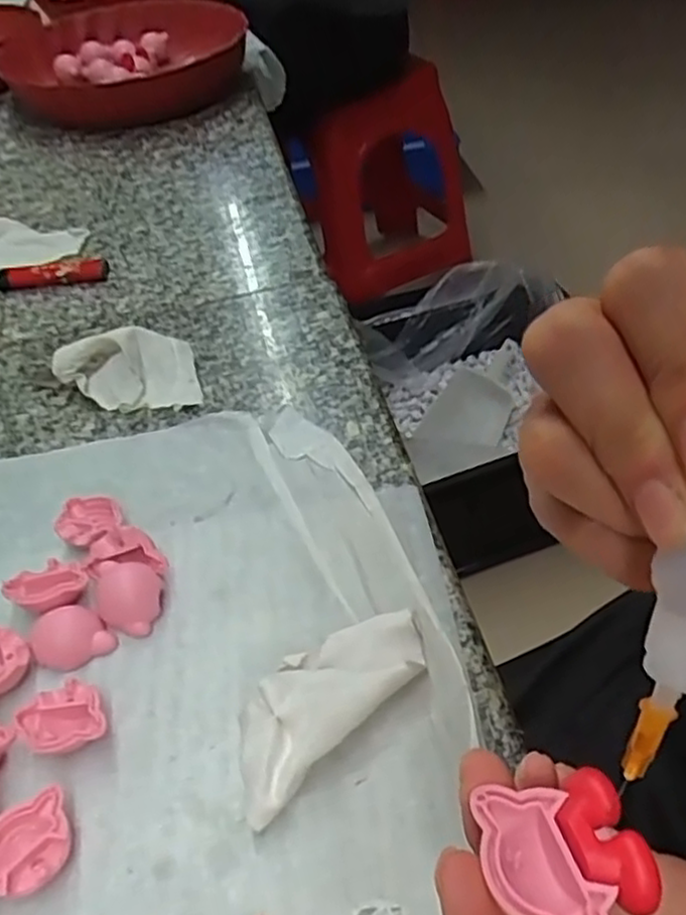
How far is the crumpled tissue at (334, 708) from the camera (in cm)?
26.8
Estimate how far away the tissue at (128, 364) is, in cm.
40.0
